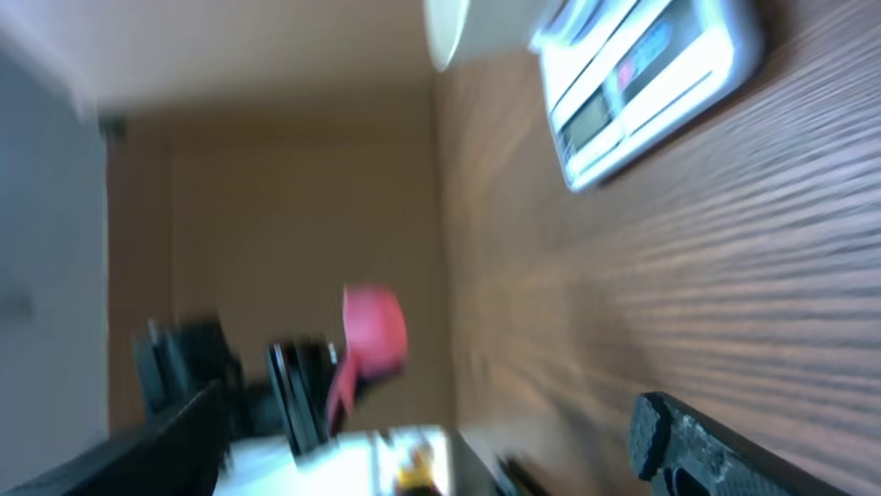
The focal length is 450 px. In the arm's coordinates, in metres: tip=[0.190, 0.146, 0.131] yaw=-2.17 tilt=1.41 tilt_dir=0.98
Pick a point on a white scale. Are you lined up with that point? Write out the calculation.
White scale: pixel (662, 54)
Spot straight below the gripper: right of the picture
Gap right in the picture ≈ -0.130 m
Gap up in the picture ≈ 0.066 m
Picture right, in the arm's axes = (cos(yaw), sin(yaw)) = (cos(-2.17), sin(-2.17)) = (-0.564, -0.826)
Picture up, in the arm's axes = (-sin(yaw), cos(yaw)) = (0.826, -0.564)
Move = gap right * picture right + gap up * picture up = -0.130 * (-0.564, -0.826) + 0.066 * (0.826, -0.564) = (0.128, 0.070) m
Goal = tip + move = (0.190, 0.146) + (0.128, 0.070) = (0.318, 0.216) m
Length of the move = sqrt(0.128^2 + 0.070^2) = 0.146 m
Lined up (within 0.02 m)? 0.146 >= 0.02, so no
